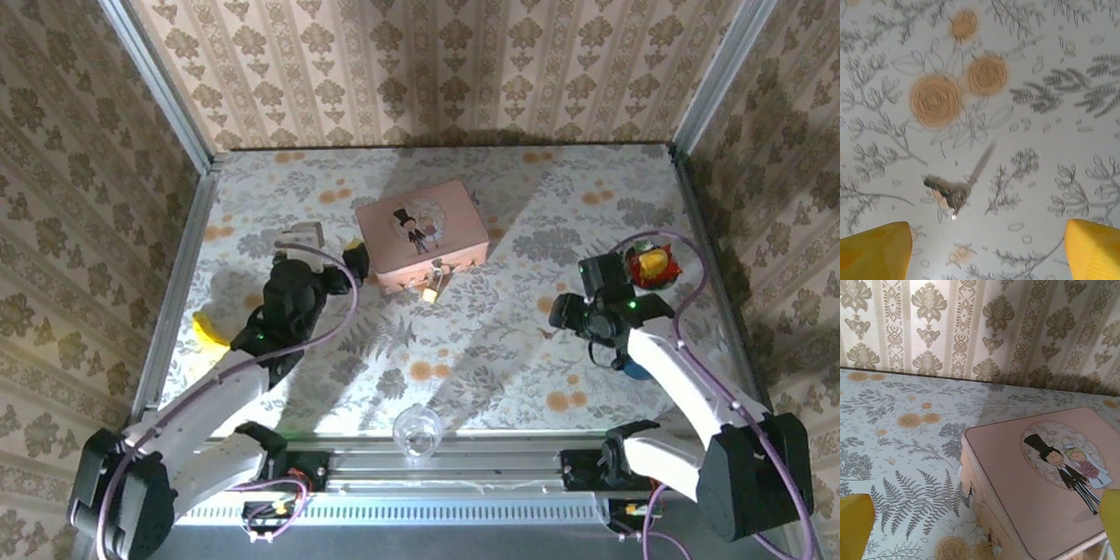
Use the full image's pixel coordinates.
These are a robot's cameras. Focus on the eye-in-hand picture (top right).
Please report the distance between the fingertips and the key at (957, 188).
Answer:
Approximately 8.2 centimeters.
